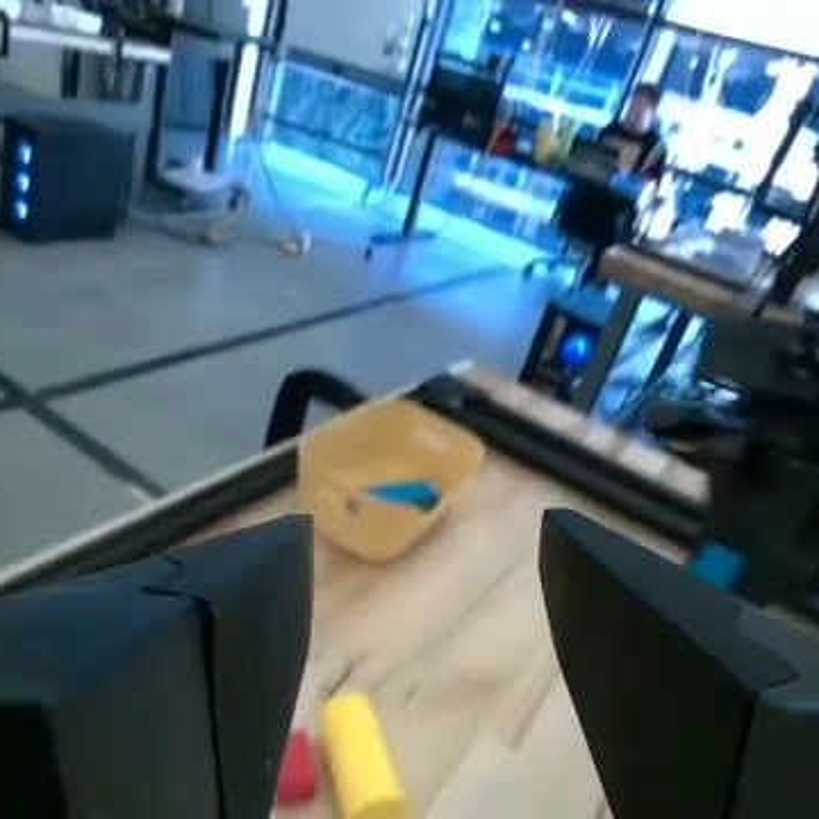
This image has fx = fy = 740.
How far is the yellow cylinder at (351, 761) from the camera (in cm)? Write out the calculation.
True size ≈ 3.0 cm
Edge pixels: (328, 767), (388, 752)
Size in the image = √((388 − 328)² + (767 − 752)²) = 62 px
Depth = focal length × true size / size in the image = 740 × 3.0 / 62 = 35.8 cm
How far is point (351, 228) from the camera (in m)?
4.745
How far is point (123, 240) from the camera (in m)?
3.534
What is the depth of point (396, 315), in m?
3.559
